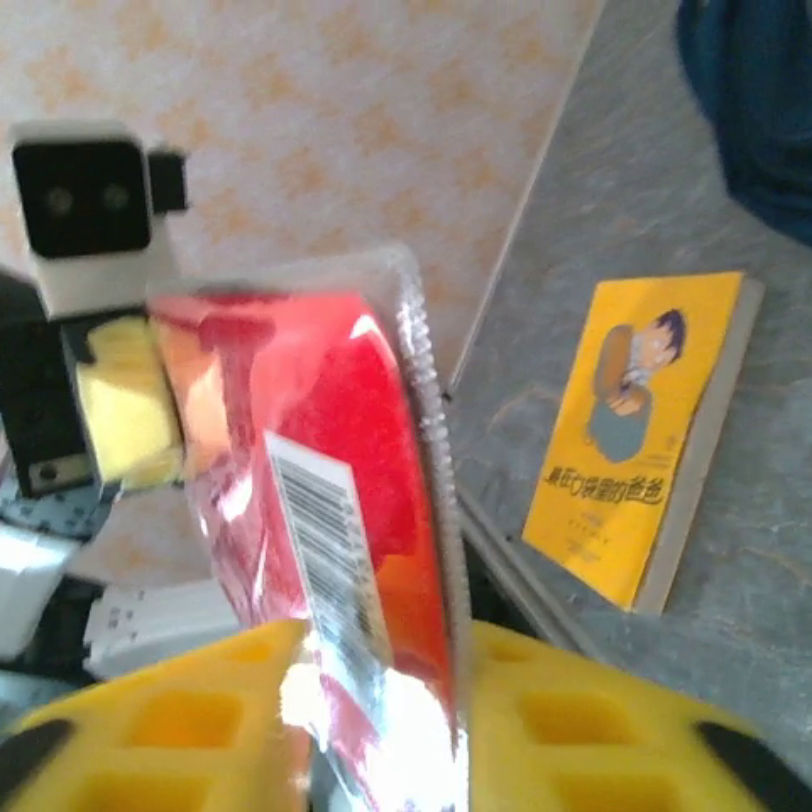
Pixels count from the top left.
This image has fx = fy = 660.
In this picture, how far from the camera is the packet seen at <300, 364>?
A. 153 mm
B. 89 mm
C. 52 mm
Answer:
B
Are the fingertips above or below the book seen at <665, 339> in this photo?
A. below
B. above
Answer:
A
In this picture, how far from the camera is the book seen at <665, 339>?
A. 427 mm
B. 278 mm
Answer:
A
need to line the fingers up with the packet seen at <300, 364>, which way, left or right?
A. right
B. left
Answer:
B
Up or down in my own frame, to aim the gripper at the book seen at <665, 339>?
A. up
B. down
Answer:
B
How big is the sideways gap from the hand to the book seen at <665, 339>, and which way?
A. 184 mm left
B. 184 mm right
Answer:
B
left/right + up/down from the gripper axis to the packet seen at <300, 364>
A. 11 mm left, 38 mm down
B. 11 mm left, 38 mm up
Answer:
B
